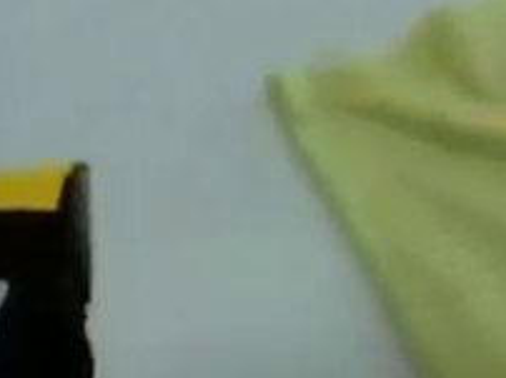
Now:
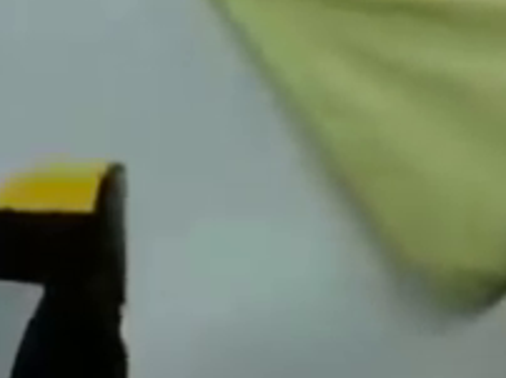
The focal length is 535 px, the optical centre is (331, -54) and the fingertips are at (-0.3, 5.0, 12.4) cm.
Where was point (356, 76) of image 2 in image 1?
[445, 236]
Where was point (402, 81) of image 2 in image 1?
[495, 242]
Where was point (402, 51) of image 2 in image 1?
[497, 203]
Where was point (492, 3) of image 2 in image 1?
out of view
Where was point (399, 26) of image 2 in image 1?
[495, 168]
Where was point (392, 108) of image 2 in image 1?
[481, 279]
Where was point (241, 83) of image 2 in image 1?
[313, 235]
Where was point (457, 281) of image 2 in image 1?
out of view
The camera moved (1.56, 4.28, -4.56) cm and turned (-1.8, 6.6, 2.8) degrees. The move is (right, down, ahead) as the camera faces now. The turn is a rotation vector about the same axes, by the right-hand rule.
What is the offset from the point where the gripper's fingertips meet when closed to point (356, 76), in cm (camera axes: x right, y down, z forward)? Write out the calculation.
In image 1: (445, 236)
Lens distortion: too large to triangulate
Depth ≈ 22.2 cm
Right of the camera = (x − centre x) × depth / focal length = (356 − 331) × 22.2 / 535 = 1.0 cm
Down from the camera = (y − centre y) × depth / focal length = (76 − (-54)) × 22.2 / 535 = 5.4 cm
From the fingertips = (right, down, depth) − fingertips = (1.0, 5.4, 22.2) − (-0.3, 5.0, 12.4) = (1.3, 0.4, 9.8) cm
If I closed now, would that point be between the fingertips? no
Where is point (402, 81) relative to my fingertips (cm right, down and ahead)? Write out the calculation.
In image 1: (495, 242)
Lens distortion: too large to triangulate
Depth ≈ 21.8 cm
Right of the camera ≈ 3.0 cm
Down from the camera ≈ 5.7 cm
From the fingertips = (right, down, depth) − fingertips = (3.0, 5.7, 21.8) − (-0.3, 5.0, 12.4) = (3.3, 0.7, 9.4) cm
If I closed now, would that point be between the fingertips? no
